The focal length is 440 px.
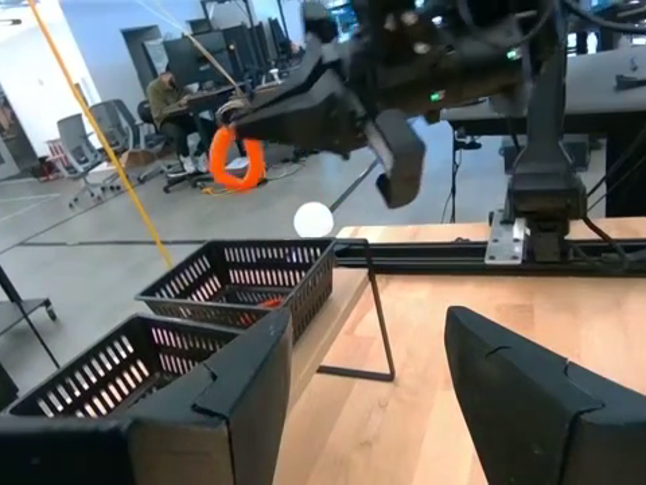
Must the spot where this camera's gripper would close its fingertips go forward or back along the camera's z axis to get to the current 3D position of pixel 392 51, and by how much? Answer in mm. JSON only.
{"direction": "forward", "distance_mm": 152}

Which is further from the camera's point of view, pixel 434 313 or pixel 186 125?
pixel 186 125

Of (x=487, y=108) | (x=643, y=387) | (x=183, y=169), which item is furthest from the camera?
(x=183, y=169)

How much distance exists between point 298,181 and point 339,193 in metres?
0.684

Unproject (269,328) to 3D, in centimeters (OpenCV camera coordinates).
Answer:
(-1.1, 1.8, 9.2)

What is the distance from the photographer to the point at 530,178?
568 mm

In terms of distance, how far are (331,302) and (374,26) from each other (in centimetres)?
23.3

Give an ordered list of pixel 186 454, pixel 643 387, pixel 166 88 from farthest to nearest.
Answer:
pixel 166 88, pixel 643 387, pixel 186 454

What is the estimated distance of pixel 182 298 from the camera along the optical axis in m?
0.418

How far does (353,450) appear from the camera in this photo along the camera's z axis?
0.426 metres

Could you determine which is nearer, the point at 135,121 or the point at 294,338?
the point at 294,338

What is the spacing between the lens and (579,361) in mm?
456

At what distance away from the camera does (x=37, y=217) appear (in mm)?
5024

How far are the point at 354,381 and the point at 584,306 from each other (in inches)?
11.77

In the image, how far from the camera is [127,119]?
17.749ft

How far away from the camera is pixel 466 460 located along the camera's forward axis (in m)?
0.388

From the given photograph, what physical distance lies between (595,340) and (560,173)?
0.212 meters

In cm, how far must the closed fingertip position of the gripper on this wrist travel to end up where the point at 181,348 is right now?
25.9

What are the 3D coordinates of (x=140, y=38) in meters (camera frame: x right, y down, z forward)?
(-2.201, -2.461, 5.254)

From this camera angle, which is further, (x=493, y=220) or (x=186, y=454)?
(x=493, y=220)

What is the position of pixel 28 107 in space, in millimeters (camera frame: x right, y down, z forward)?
(-3616, -1662, 5337)

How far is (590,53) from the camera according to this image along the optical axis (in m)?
1.166

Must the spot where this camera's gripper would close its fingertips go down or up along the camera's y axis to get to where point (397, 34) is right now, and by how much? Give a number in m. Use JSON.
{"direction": "up", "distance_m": 0.140}

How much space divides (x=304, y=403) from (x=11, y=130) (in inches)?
250.98

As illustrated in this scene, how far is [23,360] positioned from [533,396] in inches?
113.76

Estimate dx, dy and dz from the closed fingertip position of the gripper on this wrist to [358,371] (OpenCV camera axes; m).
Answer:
(0.032, 0.134, 0.413)

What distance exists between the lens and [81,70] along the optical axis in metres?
5.246
